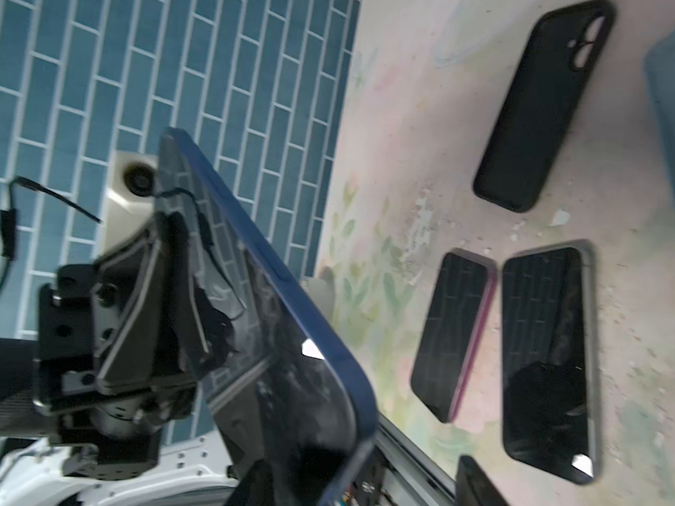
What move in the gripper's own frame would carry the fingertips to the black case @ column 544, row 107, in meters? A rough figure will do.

right: 0.16m / up: 0.07m / forward: 0.26m

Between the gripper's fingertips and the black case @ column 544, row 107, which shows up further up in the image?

the black case @ column 544, row 107

